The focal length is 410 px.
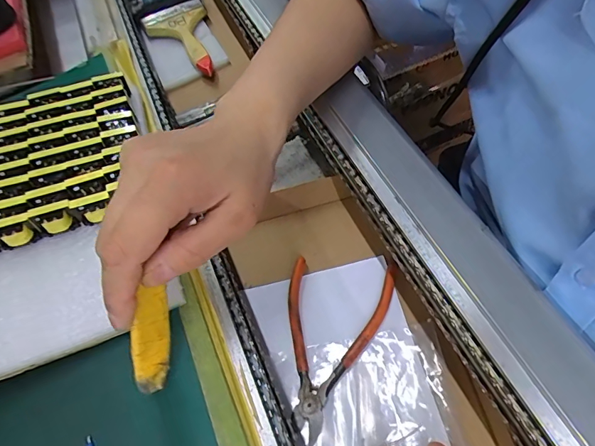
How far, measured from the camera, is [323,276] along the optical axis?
0.379 m

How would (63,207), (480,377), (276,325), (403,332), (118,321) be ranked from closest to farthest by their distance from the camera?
1. (118,321)
2. (480,377)
3. (63,207)
4. (403,332)
5. (276,325)

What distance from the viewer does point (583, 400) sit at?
20.2cm

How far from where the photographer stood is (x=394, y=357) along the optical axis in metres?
0.333

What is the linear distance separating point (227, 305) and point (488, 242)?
171 millimetres

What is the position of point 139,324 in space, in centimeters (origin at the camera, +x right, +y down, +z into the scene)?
(-8.0, 5.2, 21.4)

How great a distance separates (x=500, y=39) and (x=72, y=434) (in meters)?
0.345

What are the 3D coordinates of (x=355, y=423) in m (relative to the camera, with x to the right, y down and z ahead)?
(0.044, 0.153, 0.313)

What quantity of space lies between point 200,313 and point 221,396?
2.05 inches

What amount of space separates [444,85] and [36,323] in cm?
57.6

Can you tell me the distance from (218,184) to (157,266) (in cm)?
5.1

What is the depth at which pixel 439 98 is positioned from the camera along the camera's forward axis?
0.610m

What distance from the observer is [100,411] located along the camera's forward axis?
0.246 m

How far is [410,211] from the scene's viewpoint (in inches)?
10.90

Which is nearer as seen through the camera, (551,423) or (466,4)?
(551,423)

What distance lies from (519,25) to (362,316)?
9.65 inches

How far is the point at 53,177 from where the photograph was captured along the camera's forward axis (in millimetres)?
299

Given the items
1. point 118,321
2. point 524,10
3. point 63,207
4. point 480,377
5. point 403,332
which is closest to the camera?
point 118,321

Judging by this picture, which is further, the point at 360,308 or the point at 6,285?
the point at 360,308

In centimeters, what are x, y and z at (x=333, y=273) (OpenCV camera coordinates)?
(3.3, 4.6, 38.1)

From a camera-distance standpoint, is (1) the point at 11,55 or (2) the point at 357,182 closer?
(2) the point at 357,182

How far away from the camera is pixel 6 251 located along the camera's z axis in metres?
0.284

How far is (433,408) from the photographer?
1.008 feet
